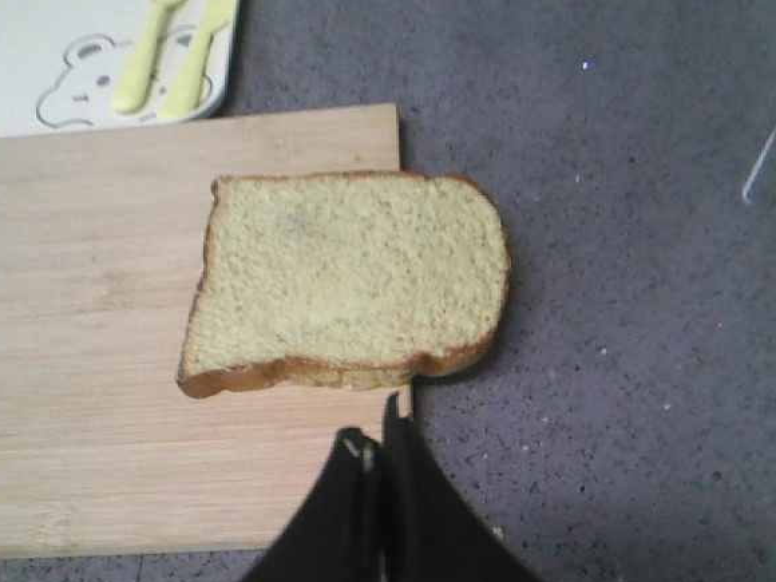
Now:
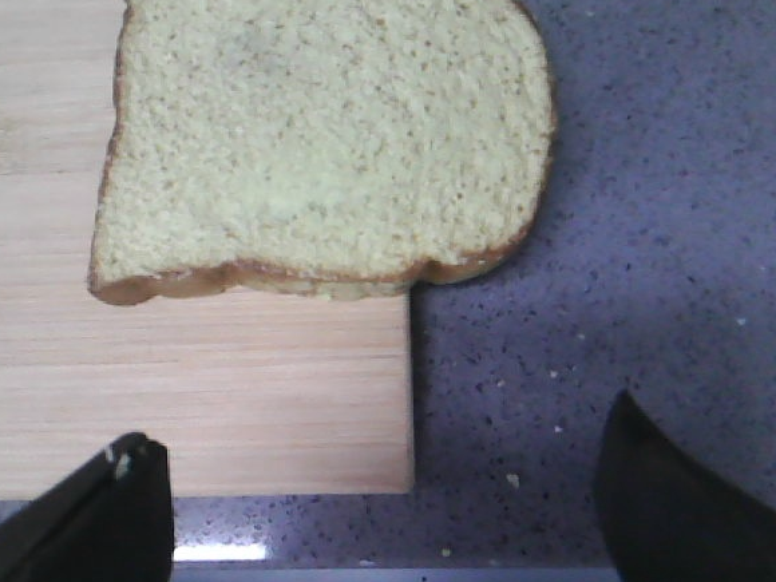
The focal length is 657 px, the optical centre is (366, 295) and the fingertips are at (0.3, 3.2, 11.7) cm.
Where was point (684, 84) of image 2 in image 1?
[608, 242]
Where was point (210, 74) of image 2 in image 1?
[271, 238]
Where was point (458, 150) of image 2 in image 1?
[442, 281]
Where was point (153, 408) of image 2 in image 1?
[215, 473]
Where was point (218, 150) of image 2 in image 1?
[274, 285]
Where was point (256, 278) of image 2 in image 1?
[298, 371]
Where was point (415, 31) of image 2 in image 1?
[411, 208]
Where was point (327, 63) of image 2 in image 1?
[351, 229]
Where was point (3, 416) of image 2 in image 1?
[100, 483]
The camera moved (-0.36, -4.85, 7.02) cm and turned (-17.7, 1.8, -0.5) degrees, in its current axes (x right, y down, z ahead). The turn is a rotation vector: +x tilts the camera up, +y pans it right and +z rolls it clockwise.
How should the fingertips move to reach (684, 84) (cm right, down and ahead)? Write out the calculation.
Match in image 1: (608, 242)
Lens distortion: small
With the camera's turn undone = (608, 242) rotated by (17.7, -1.8, 0.5) degrees = (604, 30)
Shift in x = 604 - 684 = -80 px
Pixels from centre = 604 - 366 = 238 px
Depth = (focal length · move right - pixels from centre · move ahead) / shift = (657 · (-0.36) - 238 · 7.02) / (-80) = (-236.52 - 1670.76) / (-80) = -1907.28 / (-80) = 23.8 cm
Right of the camera ≈ 11.4 cm
Down from the camera ≈ -7.6 cm
Offset = (right, down, depth) - fingertips = (11.4, -7.6, 23.8) - (0.3, 3.2, 11.7) = (11.1, -10.8, 12.1) cm
If I closed now, would that point be between the fingertips? no
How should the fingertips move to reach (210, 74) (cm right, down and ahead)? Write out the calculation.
Match in image 1: (271, 238)
Lens distortion: small
With the camera's turn undone = (271, 238) rotated by (17.7, -1.8, 0.5) degrees = (243, 19)
Shift in y = 19 - 74 = -55 px
Pixels from centre = 19 - 295 = -276 px
Depth = (focal length · move down - pixels from centre · move ahead) / shift = (657 · (-4.85) - (-276) · 7.02) / (-55) = (-3186.45 - (-1937.52)) / (-55) = -1248.93 / (-55) = 22.7 cm
Right of the camera = (x - centre x) · depth / focal length = (210 - 366) · 22.7 / 657 = -5.4 cm
Down from the camera = (y - centre y) · depth / focal length = (74 - 295) · 22.7 / 657 = -7.6 cm
Offset = (right, down, depth) - fingertips = (-5.4, -7.6, 22.7) - (0.3, 3.2, 11.7) = (-5.7, -10.8, 11.0) cm
If I closed now, would that point be between the fingertips? no
